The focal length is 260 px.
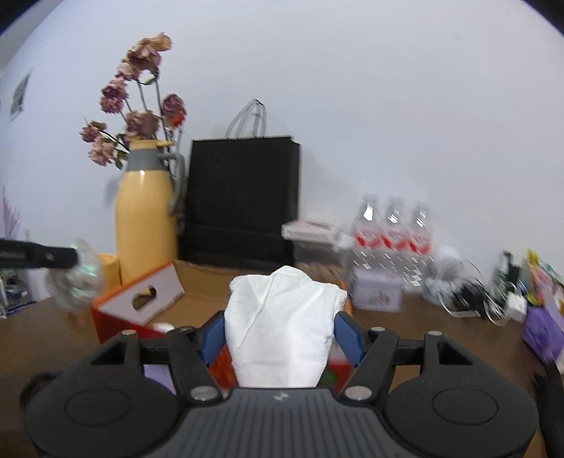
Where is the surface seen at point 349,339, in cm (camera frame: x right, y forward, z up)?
(2.9, 10.9, -3.8)

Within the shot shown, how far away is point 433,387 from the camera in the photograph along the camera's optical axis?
0.173 feet

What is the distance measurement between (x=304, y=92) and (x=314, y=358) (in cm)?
62.2

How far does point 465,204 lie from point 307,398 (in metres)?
0.659

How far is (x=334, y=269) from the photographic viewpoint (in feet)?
1.658

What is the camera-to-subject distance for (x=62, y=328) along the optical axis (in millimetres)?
310

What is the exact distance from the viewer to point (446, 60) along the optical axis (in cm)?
42.9

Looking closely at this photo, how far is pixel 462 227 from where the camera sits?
0.533 m

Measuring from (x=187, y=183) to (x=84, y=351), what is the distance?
42.4 centimetres

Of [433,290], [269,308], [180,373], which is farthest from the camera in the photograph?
[433,290]

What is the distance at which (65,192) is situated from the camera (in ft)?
2.732

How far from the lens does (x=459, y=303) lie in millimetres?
503

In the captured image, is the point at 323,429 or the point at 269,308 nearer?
the point at 323,429

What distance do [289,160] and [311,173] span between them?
126 millimetres

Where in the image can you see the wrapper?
(78, 278)

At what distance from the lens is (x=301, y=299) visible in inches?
5.25

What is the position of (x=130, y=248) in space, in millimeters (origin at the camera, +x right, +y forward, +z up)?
(-297, 451, 11)

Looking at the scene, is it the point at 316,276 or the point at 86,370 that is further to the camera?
the point at 316,276
